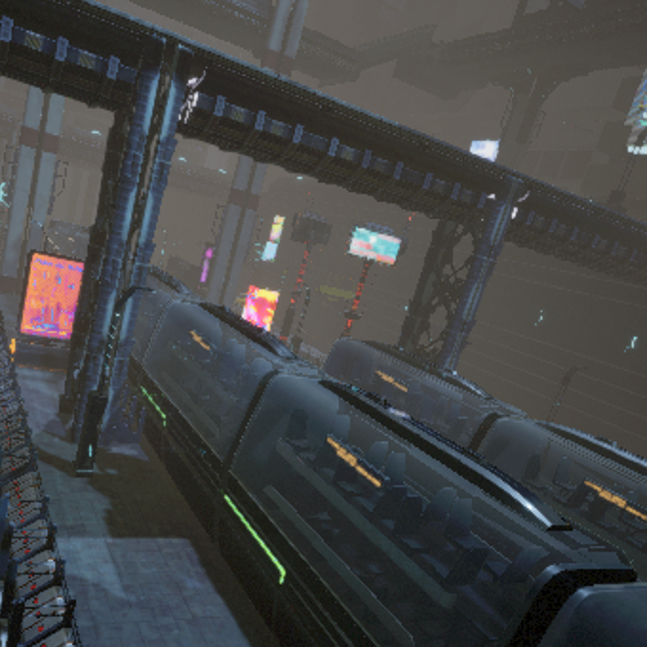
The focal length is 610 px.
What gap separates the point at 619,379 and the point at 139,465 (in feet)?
84.4

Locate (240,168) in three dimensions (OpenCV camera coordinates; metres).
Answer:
(-6.07, -10.51, 43.50)

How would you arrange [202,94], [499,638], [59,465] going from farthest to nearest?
[202,94]
[59,465]
[499,638]

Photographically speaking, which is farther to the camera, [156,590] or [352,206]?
[352,206]

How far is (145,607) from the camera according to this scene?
11.6 m

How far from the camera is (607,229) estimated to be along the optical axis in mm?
27831

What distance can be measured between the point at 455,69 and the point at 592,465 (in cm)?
3255

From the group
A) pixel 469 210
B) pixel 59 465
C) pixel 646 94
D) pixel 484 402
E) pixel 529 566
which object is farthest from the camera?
pixel 646 94

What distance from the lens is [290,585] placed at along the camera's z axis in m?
11.5

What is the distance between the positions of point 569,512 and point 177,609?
9.38 meters

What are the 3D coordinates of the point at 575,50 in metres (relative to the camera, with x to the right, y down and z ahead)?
(15.09, -16.51, 42.98)

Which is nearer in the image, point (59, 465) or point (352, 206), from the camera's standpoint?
point (59, 465)

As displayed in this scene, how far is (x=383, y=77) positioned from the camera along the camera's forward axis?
269ft

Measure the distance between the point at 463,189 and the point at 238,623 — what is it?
17313 millimetres

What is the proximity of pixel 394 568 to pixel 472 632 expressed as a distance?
2.28 m

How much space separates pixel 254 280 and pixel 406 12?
39.3 meters

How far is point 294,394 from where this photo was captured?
14653mm

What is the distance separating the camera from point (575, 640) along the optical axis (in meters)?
7.62

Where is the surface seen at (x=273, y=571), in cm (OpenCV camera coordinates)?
(-108, 518, 1210)

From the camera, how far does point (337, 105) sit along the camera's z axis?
799 inches

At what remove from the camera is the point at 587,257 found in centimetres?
2880

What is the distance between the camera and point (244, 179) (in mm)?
43821

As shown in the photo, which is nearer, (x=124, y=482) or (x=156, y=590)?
(x=156, y=590)
